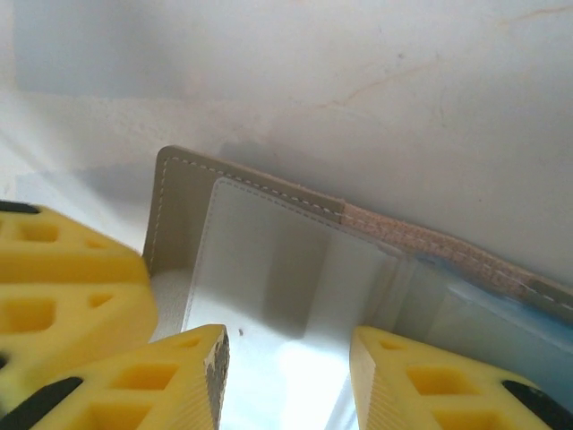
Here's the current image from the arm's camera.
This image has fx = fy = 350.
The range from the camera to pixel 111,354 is 3 in.
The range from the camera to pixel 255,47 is 4 in.
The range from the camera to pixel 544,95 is 3 in.
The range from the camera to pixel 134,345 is 3 in.
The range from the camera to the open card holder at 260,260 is 4 in.
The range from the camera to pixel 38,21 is 6 in.
